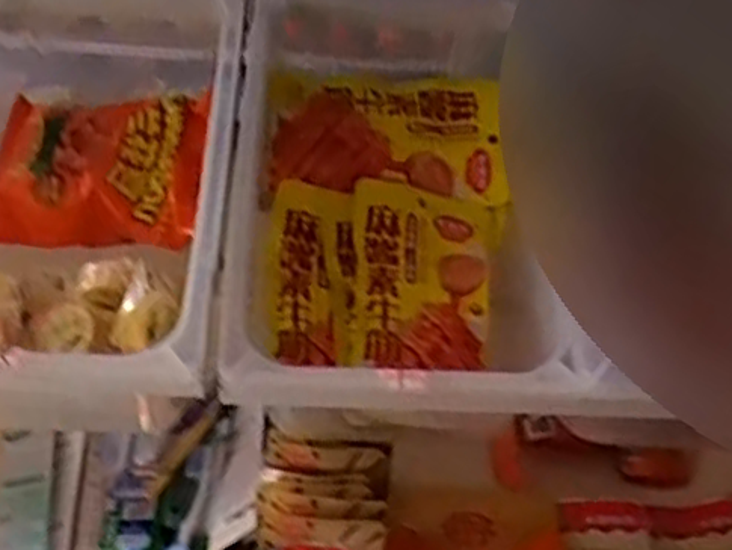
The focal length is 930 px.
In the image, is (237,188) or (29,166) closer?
(237,188)

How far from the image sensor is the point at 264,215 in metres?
0.624

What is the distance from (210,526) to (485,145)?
34.0cm

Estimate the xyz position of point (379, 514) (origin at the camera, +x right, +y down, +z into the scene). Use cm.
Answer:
(0.9, 15.4, 60.2)

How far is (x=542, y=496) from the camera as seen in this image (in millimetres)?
802

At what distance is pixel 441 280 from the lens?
62.3 centimetres

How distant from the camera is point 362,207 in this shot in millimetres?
633

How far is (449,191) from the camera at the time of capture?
2.192ft

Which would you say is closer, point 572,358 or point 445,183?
point 572,358

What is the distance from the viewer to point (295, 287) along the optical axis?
617 mm

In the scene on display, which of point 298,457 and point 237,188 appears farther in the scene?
point 298,457

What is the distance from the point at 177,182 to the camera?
0.639m

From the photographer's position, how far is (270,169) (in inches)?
24.97

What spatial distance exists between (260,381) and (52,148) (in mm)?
271

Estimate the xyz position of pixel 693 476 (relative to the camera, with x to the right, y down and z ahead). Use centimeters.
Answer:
(28.9, 17.8, 83.2)

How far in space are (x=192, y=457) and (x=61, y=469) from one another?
0.116 meters

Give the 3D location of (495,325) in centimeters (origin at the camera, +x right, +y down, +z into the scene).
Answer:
(8.6, 3.4, 62.4)

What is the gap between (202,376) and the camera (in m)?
0.487

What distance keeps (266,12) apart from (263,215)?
14.9 centimetres

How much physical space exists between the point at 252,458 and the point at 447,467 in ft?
0.585

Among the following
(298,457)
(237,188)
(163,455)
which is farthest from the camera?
(163,455)

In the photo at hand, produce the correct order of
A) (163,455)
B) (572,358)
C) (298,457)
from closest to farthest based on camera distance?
(572,358), (298,457), (163,455)

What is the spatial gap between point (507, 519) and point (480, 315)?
23.9 cm
